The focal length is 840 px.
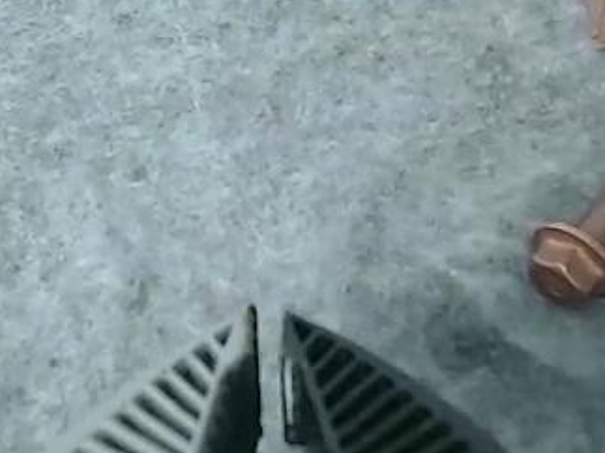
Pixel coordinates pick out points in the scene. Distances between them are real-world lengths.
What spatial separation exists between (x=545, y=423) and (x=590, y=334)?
20 mm

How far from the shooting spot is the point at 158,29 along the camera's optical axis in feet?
0.706

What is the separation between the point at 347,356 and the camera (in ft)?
0.381

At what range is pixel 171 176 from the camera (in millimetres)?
196

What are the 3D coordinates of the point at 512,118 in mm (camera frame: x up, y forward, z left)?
(25, 190, -48)

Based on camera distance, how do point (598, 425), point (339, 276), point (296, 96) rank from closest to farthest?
point (598, 425) < point (339, 276) < point (296, 96)

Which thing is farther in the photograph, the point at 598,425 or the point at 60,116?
the point at 60,116

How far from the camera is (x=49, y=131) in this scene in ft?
0.677

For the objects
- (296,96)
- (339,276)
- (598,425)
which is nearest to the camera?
(598,425)

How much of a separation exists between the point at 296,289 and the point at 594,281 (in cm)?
6.1

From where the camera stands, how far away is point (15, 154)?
0.205m

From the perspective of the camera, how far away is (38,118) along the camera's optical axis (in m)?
0.208

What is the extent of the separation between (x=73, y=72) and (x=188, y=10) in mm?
33

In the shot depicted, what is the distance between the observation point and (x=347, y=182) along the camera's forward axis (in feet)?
0.620

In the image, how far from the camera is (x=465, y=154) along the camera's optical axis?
0.188 meters

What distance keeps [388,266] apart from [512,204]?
3.0 cm

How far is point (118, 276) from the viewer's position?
0.188 m

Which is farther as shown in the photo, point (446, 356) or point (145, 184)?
point (145, 184)

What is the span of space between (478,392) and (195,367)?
77 mm

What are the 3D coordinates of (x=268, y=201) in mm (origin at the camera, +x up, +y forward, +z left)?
(6, 190, 8)

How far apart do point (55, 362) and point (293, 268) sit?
0.174 feet

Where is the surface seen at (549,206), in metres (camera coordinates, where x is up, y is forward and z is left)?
(0.004, 0.180, -0.053)

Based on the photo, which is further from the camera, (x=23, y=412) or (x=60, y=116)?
(x=60, y=116)
